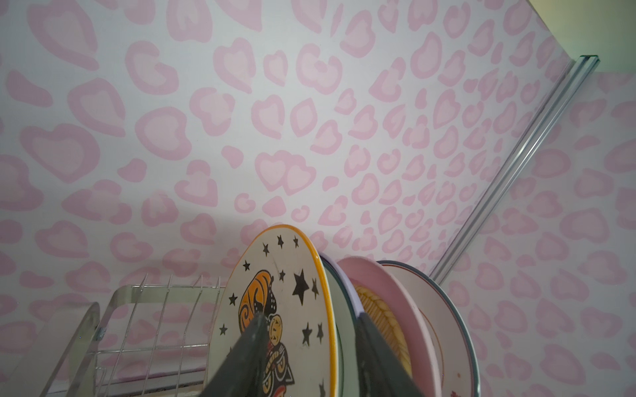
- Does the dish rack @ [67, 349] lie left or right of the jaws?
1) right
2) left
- 2
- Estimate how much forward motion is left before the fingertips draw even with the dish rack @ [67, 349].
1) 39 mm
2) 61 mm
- 1
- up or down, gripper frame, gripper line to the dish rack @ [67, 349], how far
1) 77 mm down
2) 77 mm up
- 1
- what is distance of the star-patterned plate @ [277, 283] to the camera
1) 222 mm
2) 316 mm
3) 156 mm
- 1
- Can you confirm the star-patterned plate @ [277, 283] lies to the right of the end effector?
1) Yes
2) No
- 2
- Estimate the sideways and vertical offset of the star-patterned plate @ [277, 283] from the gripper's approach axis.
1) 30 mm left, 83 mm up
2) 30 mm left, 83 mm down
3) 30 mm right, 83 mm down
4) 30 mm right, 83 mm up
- 2
